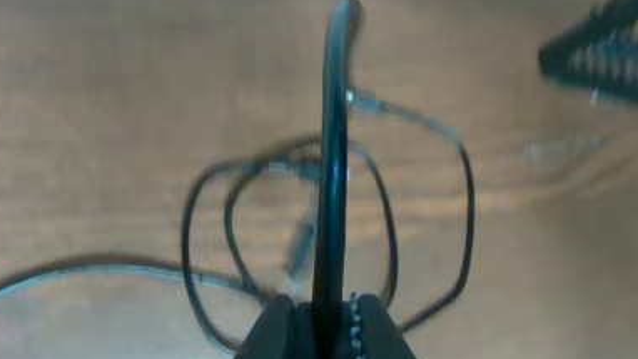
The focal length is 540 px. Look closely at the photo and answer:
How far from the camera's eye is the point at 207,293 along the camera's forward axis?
35.6 cm

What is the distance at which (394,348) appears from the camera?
7.5 cm

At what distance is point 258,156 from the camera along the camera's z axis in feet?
1.247

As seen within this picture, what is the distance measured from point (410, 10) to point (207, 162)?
8.28 inches

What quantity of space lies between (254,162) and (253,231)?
0.047 meters

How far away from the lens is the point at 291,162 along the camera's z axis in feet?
1.270

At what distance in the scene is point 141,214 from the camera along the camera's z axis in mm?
350

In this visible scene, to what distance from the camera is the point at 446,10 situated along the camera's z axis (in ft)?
1.481

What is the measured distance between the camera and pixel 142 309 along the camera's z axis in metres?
0.342

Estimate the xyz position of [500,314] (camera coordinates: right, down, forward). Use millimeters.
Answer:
(137, 102, 419)

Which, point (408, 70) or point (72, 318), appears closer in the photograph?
point (72, 318)

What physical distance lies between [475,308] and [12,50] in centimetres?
36.7

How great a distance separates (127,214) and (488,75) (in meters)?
0.306

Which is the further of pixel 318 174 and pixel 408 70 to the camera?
pixel 408 70

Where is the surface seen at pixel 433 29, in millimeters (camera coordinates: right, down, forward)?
(96, -126, 445)

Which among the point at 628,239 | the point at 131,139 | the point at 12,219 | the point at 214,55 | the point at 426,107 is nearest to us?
the point at 12,219

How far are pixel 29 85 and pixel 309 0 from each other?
0.207 metres

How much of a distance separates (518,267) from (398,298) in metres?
0.107

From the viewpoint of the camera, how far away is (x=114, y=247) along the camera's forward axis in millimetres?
343

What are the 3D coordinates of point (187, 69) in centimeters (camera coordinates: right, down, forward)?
(-9.2, -7.7, 37.5)

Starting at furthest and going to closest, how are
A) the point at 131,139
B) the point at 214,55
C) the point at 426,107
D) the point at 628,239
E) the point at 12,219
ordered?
1. the point at 628,239
2. the point at 426,107
3. the point at 214,55
4. the point at 131,139
5. the point at 12,219

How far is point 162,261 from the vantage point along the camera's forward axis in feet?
1.149

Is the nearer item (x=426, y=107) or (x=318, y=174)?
(x=318, y=174)
